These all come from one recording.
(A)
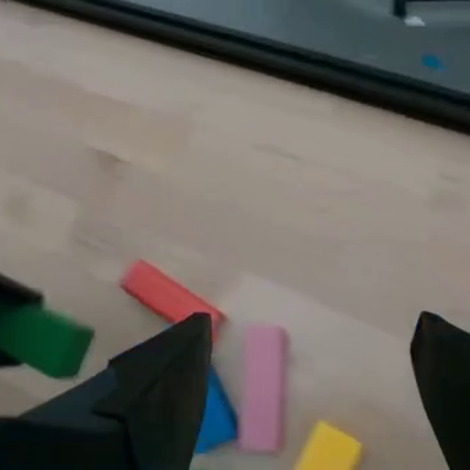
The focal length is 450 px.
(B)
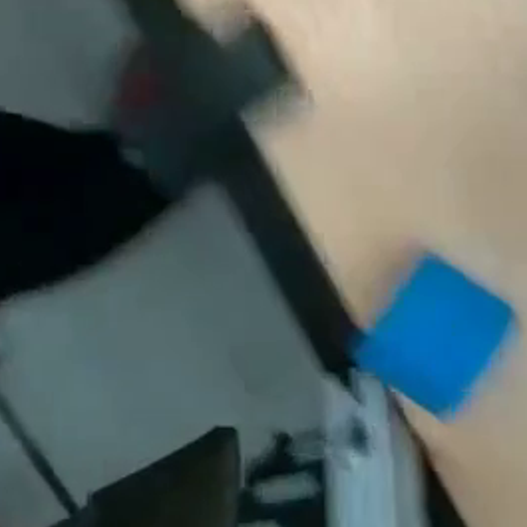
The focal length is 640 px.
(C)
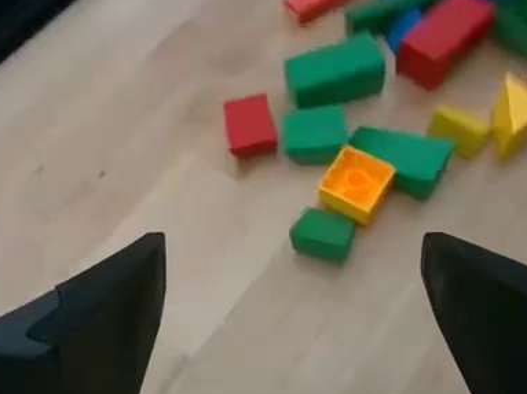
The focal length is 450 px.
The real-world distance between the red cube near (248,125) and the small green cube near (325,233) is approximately 3.4 inches.
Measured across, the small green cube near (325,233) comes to 1.3 inches.
